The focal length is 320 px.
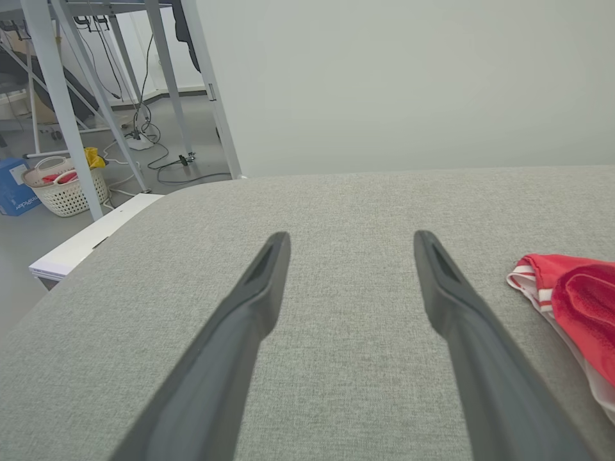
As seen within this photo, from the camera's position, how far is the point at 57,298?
33.5 centimetres

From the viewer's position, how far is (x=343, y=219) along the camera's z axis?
13.53 inches

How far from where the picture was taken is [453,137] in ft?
2.003

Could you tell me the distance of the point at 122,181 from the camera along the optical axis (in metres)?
1.514

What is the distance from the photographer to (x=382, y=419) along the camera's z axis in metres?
0.182

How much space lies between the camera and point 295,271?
288 mm

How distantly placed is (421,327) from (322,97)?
535 millimetres

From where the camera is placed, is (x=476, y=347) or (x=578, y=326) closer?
(x=476, y=347)

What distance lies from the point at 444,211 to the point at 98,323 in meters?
0.347

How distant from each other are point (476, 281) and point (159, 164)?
1735 mm

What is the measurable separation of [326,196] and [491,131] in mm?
425

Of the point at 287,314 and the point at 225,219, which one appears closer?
the point at 287,314

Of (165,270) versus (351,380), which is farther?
(165,270)

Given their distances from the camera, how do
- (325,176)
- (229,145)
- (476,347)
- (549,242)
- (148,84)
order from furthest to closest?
(148,84), (229,145), (325,176), (549,242), (476,347)

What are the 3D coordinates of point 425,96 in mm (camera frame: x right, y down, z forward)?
(231, -263, 577)

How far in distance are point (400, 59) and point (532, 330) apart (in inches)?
20.57

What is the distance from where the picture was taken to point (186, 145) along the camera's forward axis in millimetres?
1665

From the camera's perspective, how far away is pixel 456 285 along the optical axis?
3.12 inches

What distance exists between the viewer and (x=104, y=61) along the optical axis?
2.260 m

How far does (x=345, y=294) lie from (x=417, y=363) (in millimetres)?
78

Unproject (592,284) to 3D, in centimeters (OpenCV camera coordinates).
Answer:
(17.7, 3.4, 17.4)

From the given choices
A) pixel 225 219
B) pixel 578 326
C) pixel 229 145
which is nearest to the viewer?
pixel 578 326

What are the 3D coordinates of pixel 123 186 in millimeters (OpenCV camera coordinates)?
(-831, -202, 1481)
